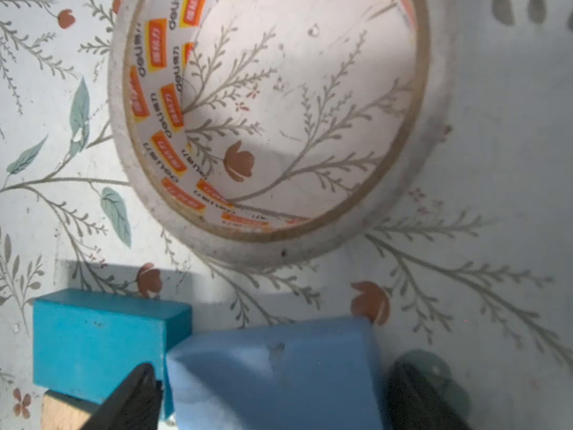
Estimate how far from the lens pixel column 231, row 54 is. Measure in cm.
~11.2 centimeters
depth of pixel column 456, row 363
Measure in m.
~0.098 meters
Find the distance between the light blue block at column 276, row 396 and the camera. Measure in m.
~0.092 meters
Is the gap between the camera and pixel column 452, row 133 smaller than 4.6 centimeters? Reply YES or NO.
NO
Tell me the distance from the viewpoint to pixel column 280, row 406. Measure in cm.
~9.2 centimeters
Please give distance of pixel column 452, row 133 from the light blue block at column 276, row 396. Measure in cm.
~7.7 centimeters
